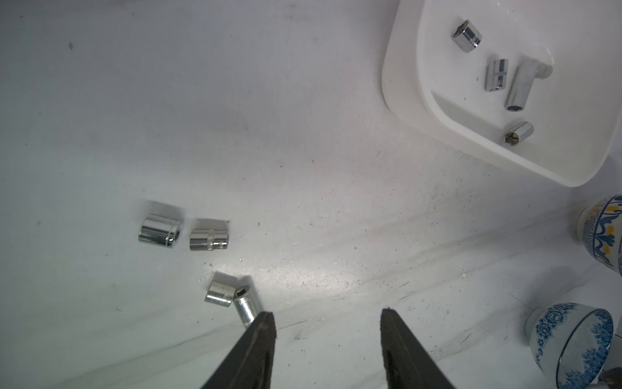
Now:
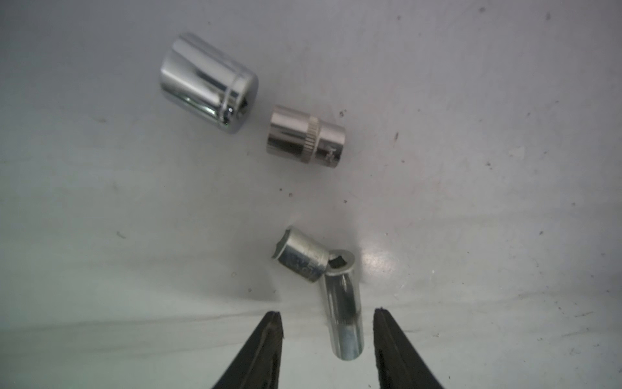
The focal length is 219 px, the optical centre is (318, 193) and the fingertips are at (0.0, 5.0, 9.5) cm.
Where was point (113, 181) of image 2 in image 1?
[112, 282]
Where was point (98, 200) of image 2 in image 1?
[105, 294]
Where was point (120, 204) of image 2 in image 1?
[117, 293]
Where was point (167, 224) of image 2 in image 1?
[144, 297]
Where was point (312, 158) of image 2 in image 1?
[213, 248]
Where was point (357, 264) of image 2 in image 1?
[253, 290]
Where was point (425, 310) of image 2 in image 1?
[307, 306]
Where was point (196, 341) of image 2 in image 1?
[170, 363]
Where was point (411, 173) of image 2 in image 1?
[272, 238]
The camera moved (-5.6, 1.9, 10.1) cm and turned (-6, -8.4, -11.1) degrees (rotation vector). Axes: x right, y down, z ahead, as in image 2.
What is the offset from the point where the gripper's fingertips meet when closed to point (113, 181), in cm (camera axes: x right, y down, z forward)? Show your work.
Match in image 1: (112, 282)
Lens distortion: small
Corrected for the turn = (112, 282) rotated by (6, 8.4, 11.1) degrees = (161, 216)
Disparity in x = 161 - 113 = 48 px
Pixels from centre = 161 - 318 = -157 px
Depth = (focal length × move right - pixels from centre × move ahead) / disparity = (219 × (-5.6) - (-157) × 10.1) / 48 = (-1226.4 - (-1585.7)) / 48 = 359.3 / 48 = 7.5 cm
Right of the camera = (x - centre x) × depth / focal length = (113 - 318) × 7.5 / 219 = -7.0 cm
Down from the camera = (y - centre y) × depth / focal length = (181 - 193) × 7.5 / 219 = -0.4 cm
Offset = (right, down, depth) - fingertips = (-7.0, -0.4, 7.5) - (0.0, 5.0, 9.5) = (-7.0, -5.4, -2.0) cm
Between the fingers? no
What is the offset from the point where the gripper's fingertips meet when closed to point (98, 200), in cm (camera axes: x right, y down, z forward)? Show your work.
Match in image 1: (105, 294)
Lens distortion: small
Corrected for the turn = (105, 294) rotated by (6, 8.4, 11.1) degrees = (154, 224)
Disparity in x = 154 - 98 = 56 px
Pixels from centre = 154 - 318 = -164 px
Depth = (focal length × move right - pixels from centre × move ahead) / disparity = (219 × (-5.6) - (-164) × 10.1) / 56 = (-1226.4 - (-1656.4)) / 56 = 430 / 56 = 7.7 cm
Right of the camera = (x - centre x) × depth / focal length = (98 - 318) × 7.7 / 219 = -7.7 cm
Down from the camera = (y - centre y) × depth / focal length = (200 - 193) × 7.7 / 219 = 0.2 cm
Offset = (right, down, depth) - fingertips = (-7.7, 0.2, 7.7) - (0.0, 5.0, 9.5) = (-7.7, -4.8, -1.8) cm
Between the fingers? no
